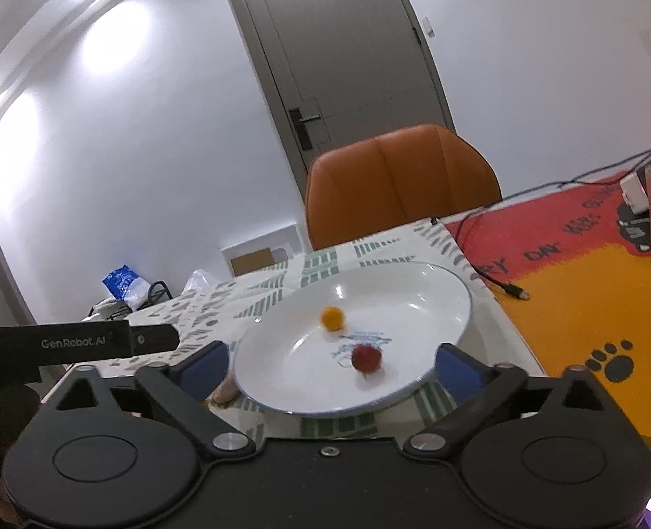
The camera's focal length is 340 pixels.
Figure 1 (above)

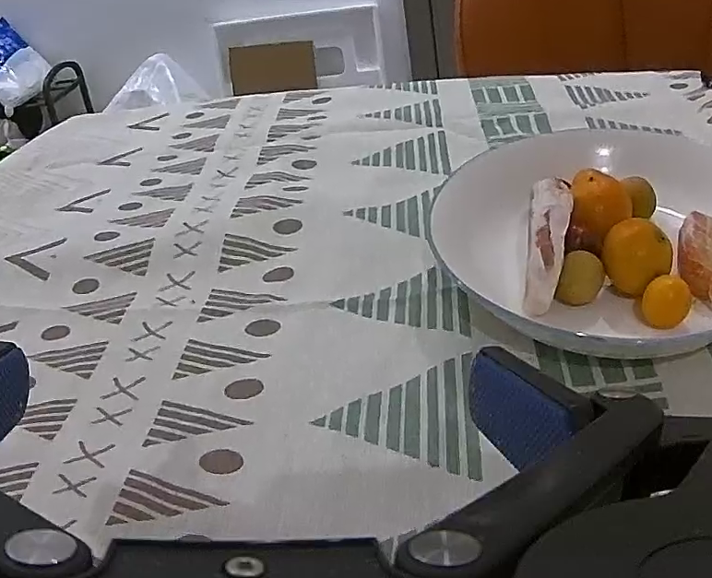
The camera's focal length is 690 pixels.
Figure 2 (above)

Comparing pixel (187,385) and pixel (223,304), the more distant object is pixel (223,304).
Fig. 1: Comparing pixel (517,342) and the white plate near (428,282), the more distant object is the white plate near (428,282).
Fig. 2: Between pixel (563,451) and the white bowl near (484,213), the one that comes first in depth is pixel (563,451).
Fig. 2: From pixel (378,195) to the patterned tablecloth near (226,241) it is eleven centimetres.
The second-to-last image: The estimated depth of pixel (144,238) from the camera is one hundred eighty-six centimetres.
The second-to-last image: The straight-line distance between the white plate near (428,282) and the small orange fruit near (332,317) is ten centimetres.
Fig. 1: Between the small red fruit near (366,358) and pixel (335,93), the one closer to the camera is the small red fruit near (366,358).
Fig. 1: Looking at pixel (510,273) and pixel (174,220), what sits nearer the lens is pixel (510,273).
